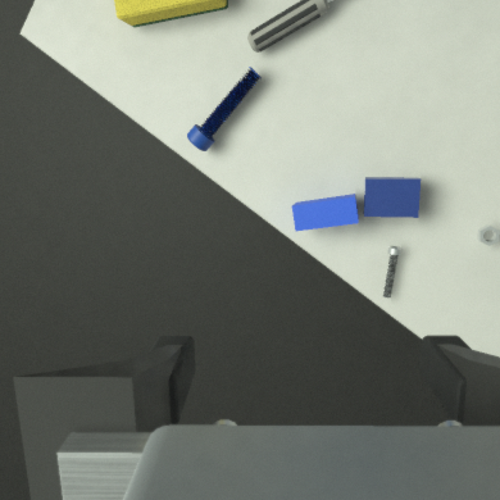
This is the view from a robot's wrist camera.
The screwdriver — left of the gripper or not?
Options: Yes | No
No
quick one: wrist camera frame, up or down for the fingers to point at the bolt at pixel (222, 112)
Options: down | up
up
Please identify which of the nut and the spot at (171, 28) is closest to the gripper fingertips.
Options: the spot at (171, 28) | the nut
the nut
